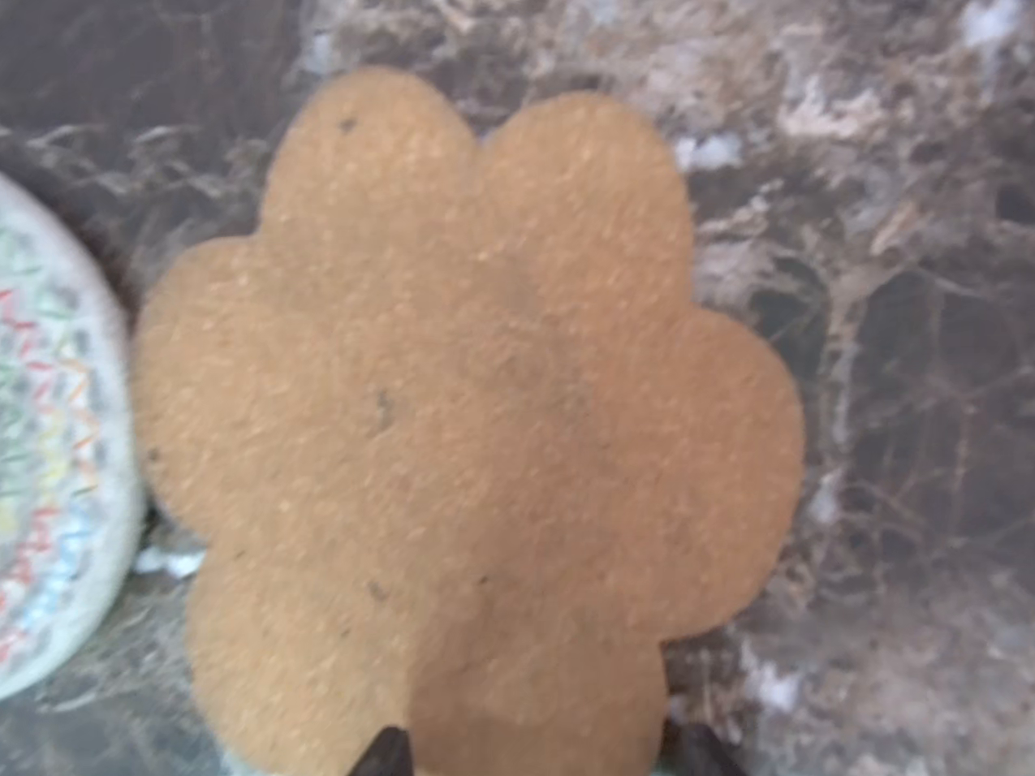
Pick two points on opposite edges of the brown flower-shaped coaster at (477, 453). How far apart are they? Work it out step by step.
Real span: about 11.9 cm
Edge pixels: (136, 355), (786, 526)
Span in the image = sqrt((786 - 136)^2 + (526 - 355)^2) = 672 px
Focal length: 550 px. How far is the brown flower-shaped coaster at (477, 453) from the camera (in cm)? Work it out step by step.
Distance from the camera = focal length * real span / span in the image = 550 * 11.9 / 672 = 9.7 cm
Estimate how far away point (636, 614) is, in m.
0.09
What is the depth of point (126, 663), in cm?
11.5
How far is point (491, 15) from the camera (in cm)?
9.3
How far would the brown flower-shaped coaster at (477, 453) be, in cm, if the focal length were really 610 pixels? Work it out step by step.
Distance from the camera = focal length * real span / span in the image = 610 * 11.9 / 672 = 10.8 cm
